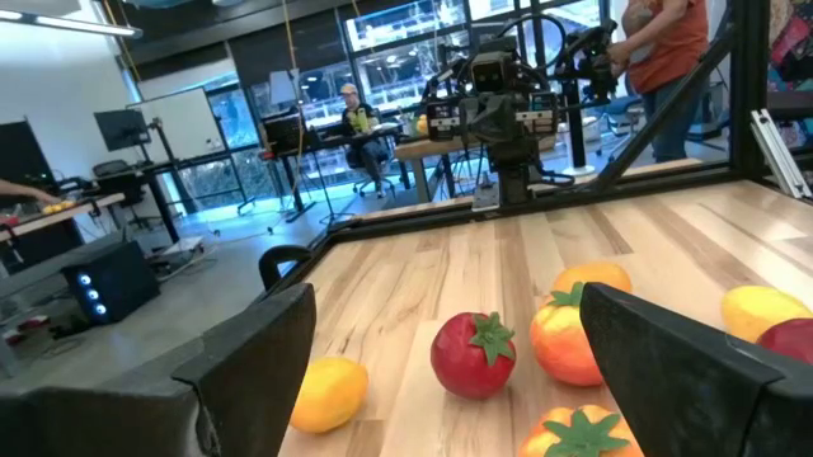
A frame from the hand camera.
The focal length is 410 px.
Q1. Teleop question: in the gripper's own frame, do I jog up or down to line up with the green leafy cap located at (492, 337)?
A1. It's down.

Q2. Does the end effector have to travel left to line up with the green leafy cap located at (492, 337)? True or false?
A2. False

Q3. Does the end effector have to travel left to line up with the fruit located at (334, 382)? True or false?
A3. True

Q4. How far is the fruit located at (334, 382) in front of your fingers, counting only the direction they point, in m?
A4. Still 0.175 meters.

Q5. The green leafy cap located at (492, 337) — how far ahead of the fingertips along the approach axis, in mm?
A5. 178 millimeters more.

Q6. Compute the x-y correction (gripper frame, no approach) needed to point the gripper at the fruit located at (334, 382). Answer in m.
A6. It's 0.072 meters left and 0.173 meters down in the gripper's frame.

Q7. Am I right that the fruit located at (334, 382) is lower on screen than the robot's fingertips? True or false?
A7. True.

